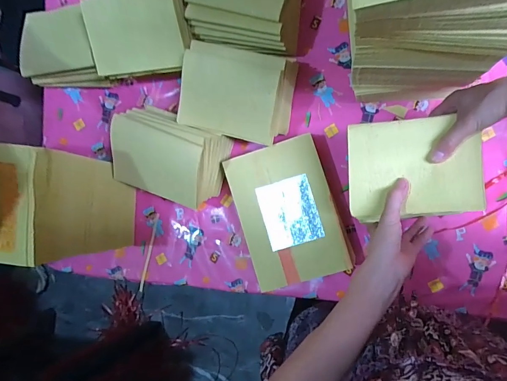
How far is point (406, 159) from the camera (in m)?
0.412
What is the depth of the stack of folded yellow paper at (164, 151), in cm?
57.3
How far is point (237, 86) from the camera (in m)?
0.514
